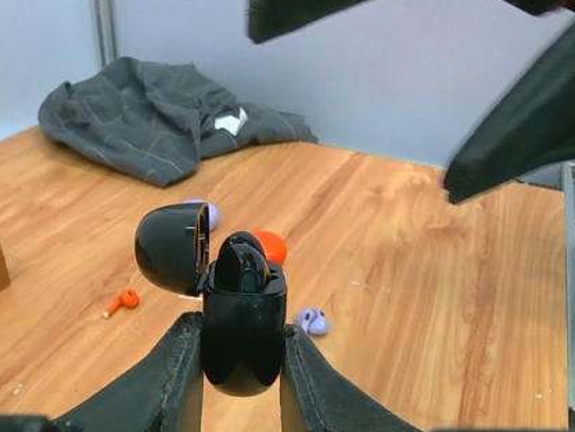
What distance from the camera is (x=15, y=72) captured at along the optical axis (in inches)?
30.13

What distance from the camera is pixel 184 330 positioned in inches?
5.04

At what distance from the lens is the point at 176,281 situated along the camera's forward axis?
12.3 cm

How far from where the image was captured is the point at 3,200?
23.08 inches

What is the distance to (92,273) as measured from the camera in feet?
1.572

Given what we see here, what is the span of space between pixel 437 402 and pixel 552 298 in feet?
0.600

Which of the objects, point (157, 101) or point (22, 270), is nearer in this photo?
point (22, 270)

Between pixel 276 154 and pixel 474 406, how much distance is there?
0.442m

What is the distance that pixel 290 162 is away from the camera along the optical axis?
2.339ft

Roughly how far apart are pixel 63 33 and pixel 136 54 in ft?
0.409

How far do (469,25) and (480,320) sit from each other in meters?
0.428

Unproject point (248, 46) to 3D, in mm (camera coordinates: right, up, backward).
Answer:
(-61, 256, -844)

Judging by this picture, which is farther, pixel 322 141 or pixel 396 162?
pixel 322 141

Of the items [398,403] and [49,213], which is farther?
[49,213]

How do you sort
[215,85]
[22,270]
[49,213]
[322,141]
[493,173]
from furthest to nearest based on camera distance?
[322,141] > [215,85] > [49,213] > [22,270] > [493,173]

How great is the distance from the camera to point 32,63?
79.2 cm

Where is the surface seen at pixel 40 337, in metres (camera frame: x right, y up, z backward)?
(-0.192, -0.094, -0.401)

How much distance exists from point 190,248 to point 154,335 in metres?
0.316

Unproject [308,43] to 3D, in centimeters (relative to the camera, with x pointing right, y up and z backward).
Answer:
(2.8, 24.7, -80.9)

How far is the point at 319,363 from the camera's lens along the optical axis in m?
0.108

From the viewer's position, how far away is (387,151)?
83.9 cm

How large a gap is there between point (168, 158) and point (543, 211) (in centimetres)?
43.8

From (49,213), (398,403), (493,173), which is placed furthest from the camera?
(49,213)
